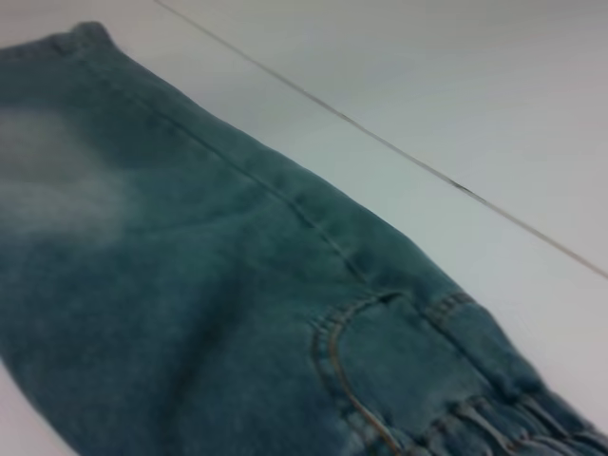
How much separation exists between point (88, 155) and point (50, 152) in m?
0.024

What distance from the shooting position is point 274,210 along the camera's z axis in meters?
0.341

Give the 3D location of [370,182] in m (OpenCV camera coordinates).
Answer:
(0.042, -0.033, 0.402)

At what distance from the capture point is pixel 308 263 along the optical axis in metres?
0.309

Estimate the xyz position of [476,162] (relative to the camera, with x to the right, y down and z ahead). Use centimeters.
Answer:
(12.4, -5.0, 43.1)

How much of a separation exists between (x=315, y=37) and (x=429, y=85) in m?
0.128

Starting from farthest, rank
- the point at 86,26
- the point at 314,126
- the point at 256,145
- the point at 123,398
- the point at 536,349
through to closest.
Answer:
the point at 86,26, the point at 314,126, the point at 256,145, the point at 536,349, the point at 123,398

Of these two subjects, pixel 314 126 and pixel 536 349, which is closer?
pixel 536 349

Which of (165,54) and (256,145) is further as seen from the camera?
(165,54)

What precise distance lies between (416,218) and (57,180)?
0.226 m

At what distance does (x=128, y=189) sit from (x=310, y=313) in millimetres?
148

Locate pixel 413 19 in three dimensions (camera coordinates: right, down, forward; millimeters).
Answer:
(110, -224, 615)

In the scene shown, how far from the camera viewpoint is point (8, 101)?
16.50 inches

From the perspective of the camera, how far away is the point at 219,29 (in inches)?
21.90

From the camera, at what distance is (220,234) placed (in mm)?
321

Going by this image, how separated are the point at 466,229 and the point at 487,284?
48 millimetres

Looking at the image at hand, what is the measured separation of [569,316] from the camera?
1.071ft

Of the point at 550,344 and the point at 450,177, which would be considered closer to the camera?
the point at 550,344

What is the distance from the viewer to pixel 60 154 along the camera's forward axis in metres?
0.376

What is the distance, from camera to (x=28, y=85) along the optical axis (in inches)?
17.34

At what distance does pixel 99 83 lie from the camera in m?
0.445

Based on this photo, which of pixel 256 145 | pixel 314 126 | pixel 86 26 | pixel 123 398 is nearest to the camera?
pixel 123 398

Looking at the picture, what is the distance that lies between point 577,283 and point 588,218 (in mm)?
69
